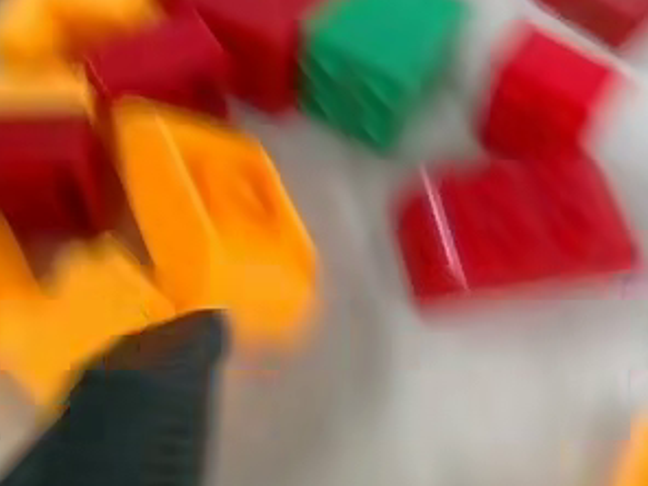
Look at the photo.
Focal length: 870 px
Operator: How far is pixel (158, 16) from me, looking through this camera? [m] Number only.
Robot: 0.21
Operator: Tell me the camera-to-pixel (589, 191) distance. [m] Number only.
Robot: 0.20
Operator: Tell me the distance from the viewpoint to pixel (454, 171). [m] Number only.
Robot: 0.20
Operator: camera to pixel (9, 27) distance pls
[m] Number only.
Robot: 0.20
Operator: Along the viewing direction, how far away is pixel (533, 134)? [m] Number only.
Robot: 0.22
